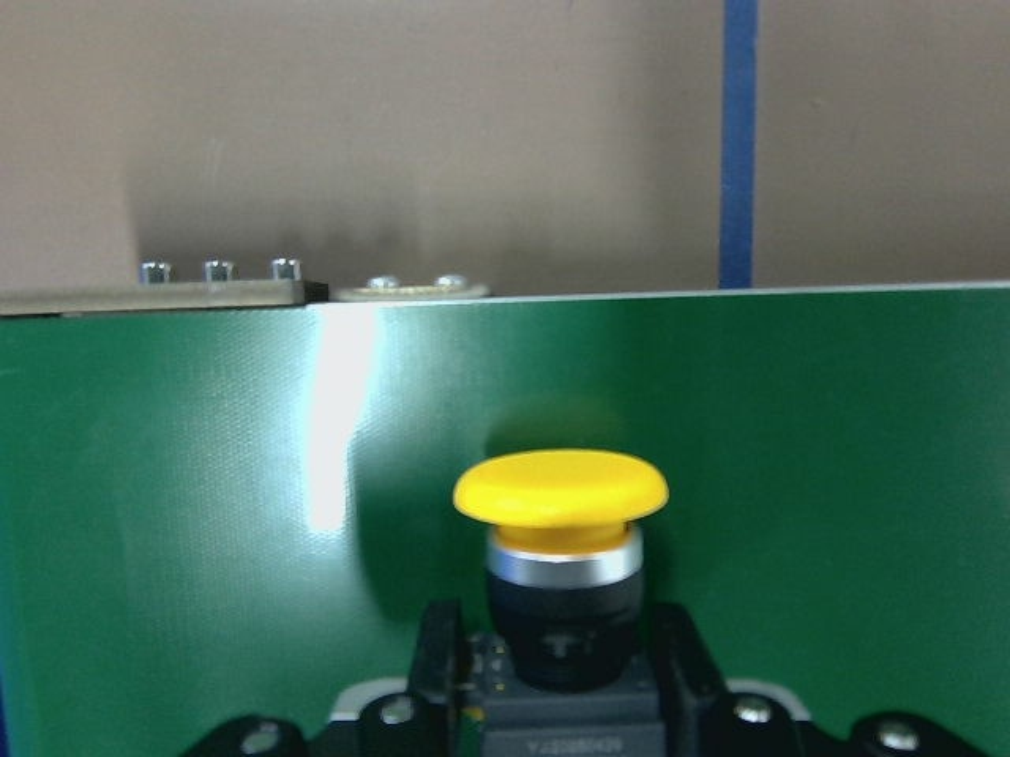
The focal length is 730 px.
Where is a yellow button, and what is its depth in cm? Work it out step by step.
Pixel: (562, 491)
Opposite edges: (455, 501), (665, 501)
Span in the image = 665 − 455 = 210 px
Physical span ≈ 4.0 cm
Distance = focal length × physical span ÷ span in the image = 730 × 4.0 ÷ 210 = 13.9 cm
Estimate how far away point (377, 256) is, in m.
0.223
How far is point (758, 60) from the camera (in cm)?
21.7
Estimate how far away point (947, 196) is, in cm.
22.2
